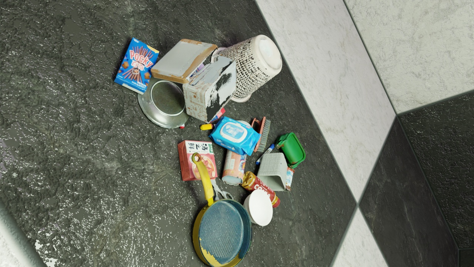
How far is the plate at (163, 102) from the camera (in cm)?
100.3
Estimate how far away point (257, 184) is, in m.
1.155
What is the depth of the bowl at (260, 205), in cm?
112.5
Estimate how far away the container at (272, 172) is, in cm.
123.3
